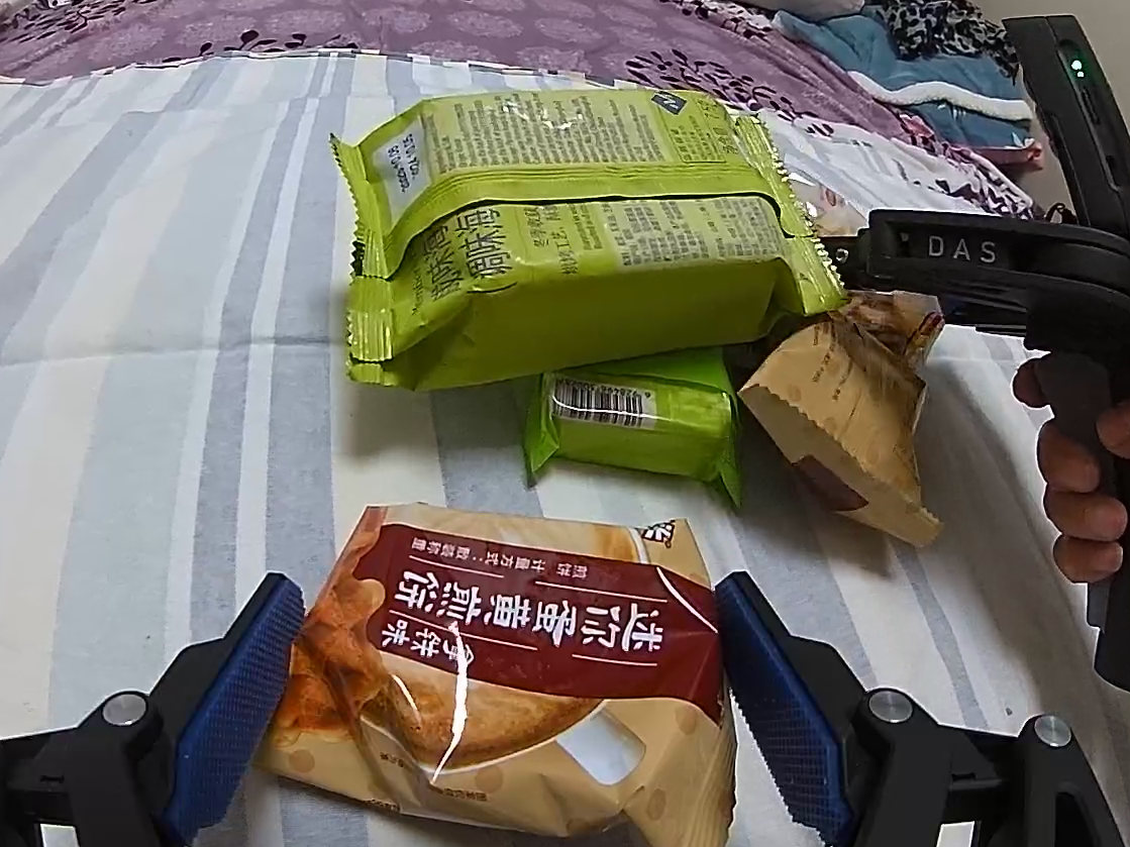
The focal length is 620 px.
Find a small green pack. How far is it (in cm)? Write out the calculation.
Location: (657, 411)
Endpoints: (533, 400), (737, 428)
Span in the image = sqrt((737 - 533)^2 + (428 - 400)^2) = 206 px
True span ≈ 6.0 cm
Distance = focal length * true span / span in the image = 620 * 6.0 / 206 = 18.1 cm
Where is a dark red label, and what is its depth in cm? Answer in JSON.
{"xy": [539, 621], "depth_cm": 10.4}
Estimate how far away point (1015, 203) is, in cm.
79.7
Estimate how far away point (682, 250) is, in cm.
14.8
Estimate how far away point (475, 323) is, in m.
0.148
